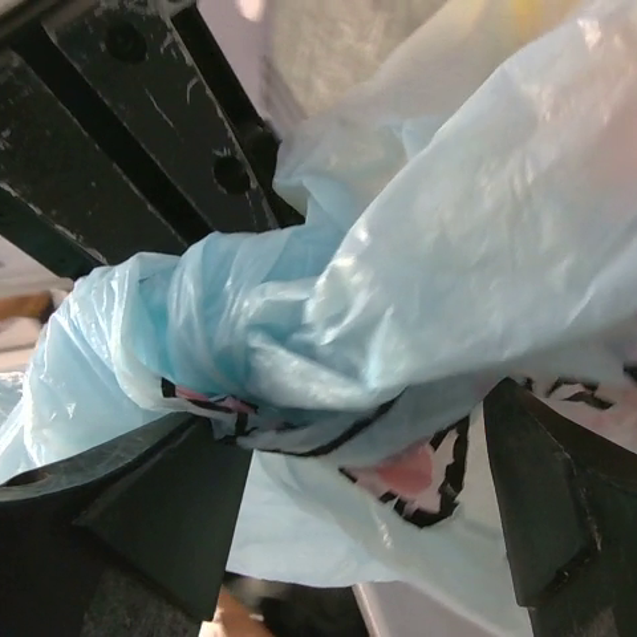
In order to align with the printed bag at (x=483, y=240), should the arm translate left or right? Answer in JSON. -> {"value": "right"}
